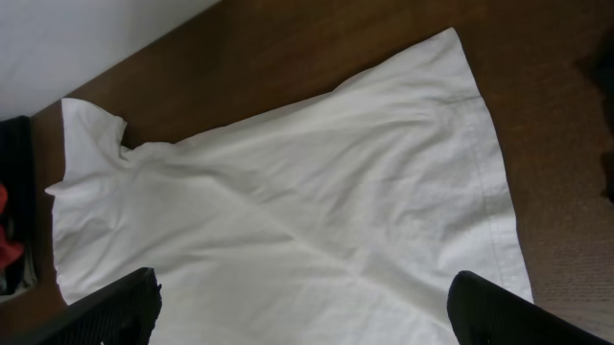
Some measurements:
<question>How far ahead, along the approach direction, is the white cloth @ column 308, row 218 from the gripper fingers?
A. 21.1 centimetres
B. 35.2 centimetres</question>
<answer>A. 21.1 centimetres</answer>
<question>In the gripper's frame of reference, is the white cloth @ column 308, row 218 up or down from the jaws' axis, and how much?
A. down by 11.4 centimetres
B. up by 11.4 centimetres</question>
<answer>A. down by 11.4 centimetres</answer>
